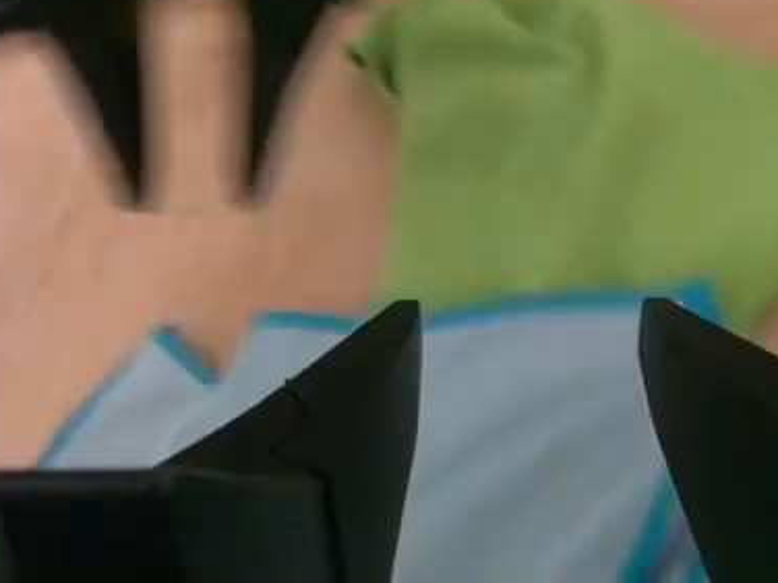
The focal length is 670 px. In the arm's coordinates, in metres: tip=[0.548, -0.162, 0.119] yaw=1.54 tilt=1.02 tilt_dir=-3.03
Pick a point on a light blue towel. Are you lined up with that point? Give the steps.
Light blue towel: pixel (543, 503)
Spot straight below the gripper: (589, 490)
Gap right in the image ≈ -0.013 m
Gap up in the image ≈ -0.002 m
Image right, in the arm's axes = (cos(yaw), sin(yaw)) = (cos(1.54), sin(1.54)) = (0.031, 1.000)
Image up, in the arm's axes = (-sin(yaw), cos(yaw)) = (-1.000, 0.031)
Move = gap right × image right + gap up × image up = -0.013 × (0.031, 1.000) + (-0.002) × (-1.000, 0.031) = (0.002, -0.013) m
New position = tip + move = (0.548, -0.162) + (0.002, -0.013) = (0.550, -0.175) m
Length of the move = √(0.002² + (-0.013)²) = 0.013 m
Lined up (within 0.02 m)? 0.013 < 0.02, so yes
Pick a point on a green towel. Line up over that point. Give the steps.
Green towel: pixel (621, 151)
Spot straight below the gripper: (589, 490)
Gap right in the image ≈ 0.024 m
Gap up in the image ≈ 0.102 m
Image right, in the arm's axes = (cos(yaw), sin(yaw)) = (cos(1.54), sin(1.54)) = (0.031, 1.000)
Image up, in the arm's axes = (-sin(yaw), cos(yaw)) = (-1.000, 0.031)
Move = gap right × image right + gap up × image up = 0.024 × (0.031, 1.000) + 0.102 × (-1.000, 0.031) = (-0.101, 0.027) m
New position = tip + move = (0.548, -0.162) + (-0.101, 0.027) = (0.447, -0.135) m
Length of the move = √((-0.101)² + 0.027²) = 0.105 m
Lined up already (within 0.02 m)? 0.105 ≥ 0.02, so no
